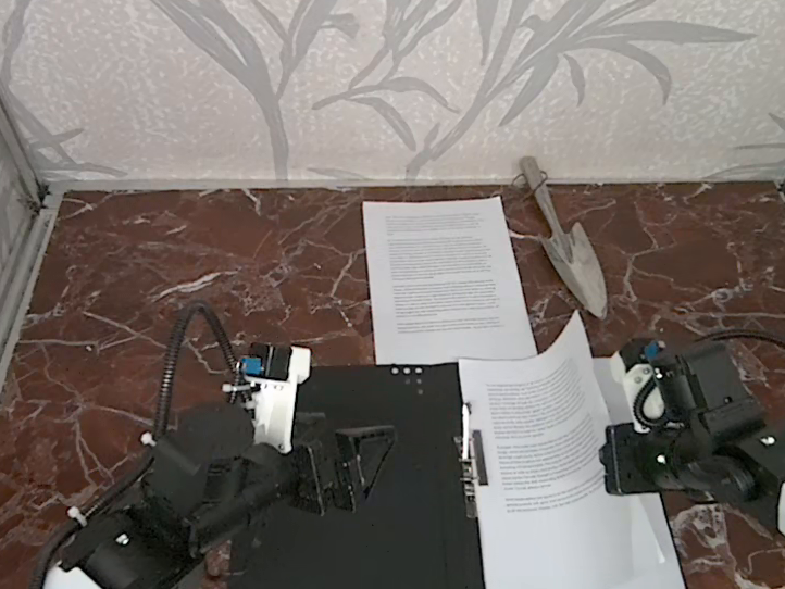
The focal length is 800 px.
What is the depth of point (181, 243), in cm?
117.0
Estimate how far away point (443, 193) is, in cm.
124.2
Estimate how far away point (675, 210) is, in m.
1.217
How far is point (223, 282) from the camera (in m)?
1.129
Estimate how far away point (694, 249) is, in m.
1.175
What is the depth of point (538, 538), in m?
0.896
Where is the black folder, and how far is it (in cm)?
(410, 542), 88.3 cm
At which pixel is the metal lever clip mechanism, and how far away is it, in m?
(472, 468), 0.928 m
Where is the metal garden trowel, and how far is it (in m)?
(565, 246), 1.161 m
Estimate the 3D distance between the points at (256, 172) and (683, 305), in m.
0.666
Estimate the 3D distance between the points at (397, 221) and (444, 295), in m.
0.150
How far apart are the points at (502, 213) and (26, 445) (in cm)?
72.1
